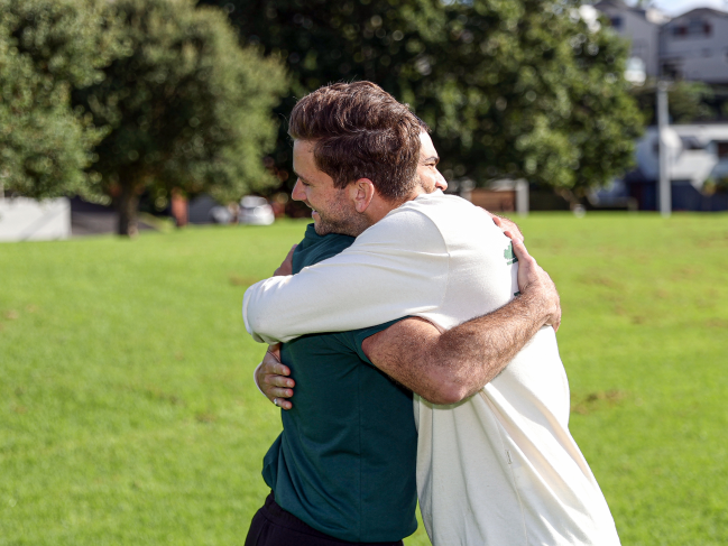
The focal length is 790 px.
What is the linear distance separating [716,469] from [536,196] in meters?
50.9

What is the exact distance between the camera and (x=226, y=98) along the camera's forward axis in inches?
875

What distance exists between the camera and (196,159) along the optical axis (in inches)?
907

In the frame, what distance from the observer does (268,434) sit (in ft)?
26.7

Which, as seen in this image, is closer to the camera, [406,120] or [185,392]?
[406,120]

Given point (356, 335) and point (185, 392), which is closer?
point (356, 335)

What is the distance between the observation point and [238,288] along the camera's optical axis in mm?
13328

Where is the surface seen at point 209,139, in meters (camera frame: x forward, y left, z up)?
(22.91, 4.51, 3.89)

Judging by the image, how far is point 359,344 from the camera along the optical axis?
1888 millimetres

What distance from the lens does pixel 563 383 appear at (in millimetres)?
2092

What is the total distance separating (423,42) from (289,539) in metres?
26.8

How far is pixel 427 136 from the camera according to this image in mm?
2239

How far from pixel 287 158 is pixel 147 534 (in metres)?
23.0

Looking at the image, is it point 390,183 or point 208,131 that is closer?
point 390,183

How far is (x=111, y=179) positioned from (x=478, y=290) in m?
22.9

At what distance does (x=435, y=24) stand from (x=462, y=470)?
88.9 ft

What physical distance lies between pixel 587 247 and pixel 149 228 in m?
24.4

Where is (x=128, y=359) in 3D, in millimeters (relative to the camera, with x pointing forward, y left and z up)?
(9841, 2952, -1083)

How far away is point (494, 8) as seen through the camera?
27.0 m

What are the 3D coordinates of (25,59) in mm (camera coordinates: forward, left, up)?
(12044, 5199, 3270)

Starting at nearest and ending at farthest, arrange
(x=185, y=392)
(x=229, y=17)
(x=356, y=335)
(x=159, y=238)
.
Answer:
(x=356, y=335), (x=185, y=392), (x=159, y=238), (x=229, y=17)

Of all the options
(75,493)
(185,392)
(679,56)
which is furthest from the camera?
(679,56)

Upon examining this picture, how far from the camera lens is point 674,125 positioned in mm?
70413
